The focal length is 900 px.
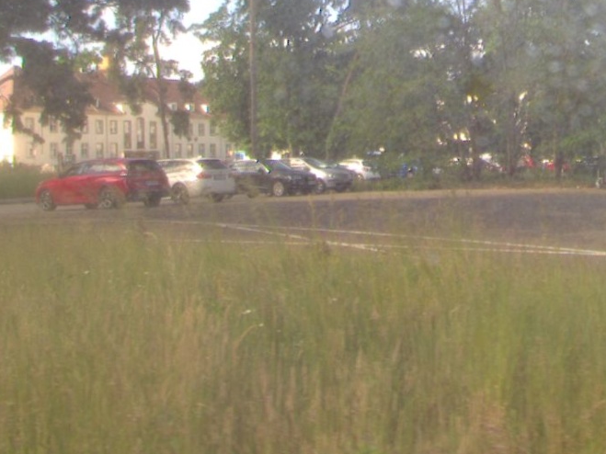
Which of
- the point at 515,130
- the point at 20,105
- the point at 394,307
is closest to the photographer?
the point at 394,307

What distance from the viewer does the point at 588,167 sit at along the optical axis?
31.9 m

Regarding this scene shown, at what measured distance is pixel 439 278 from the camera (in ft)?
18.7

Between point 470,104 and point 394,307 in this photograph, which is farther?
point 470,104

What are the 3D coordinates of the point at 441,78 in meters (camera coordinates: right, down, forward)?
(4.84, -4.91, 30.60)

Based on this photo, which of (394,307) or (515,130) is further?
(515,130)

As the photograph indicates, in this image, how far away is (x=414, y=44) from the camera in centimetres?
3219

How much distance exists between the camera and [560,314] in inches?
229

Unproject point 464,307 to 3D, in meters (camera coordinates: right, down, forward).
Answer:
(0.90, 0.42, 4.92)

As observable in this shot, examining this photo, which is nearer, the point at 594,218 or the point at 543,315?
the point at 543,315

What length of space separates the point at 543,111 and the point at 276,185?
9929 mm

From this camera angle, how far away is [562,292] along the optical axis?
5.99 m

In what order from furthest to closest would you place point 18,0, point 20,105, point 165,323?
point 20,105 → point 18,0 → point 165,323

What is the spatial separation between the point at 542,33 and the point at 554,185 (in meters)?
5.21

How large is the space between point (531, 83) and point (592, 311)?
1013 inches

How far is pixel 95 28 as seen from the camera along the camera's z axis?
70.2ft

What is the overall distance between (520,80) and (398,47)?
6730 millimetres

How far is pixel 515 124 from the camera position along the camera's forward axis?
32401 mm

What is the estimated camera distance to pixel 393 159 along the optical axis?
34.0 m

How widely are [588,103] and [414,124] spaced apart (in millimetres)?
6031

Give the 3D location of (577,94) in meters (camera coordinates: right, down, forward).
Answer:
(8.93, -4.13, 28.35)

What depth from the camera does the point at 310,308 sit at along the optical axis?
18.7 feet

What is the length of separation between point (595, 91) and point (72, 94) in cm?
2571
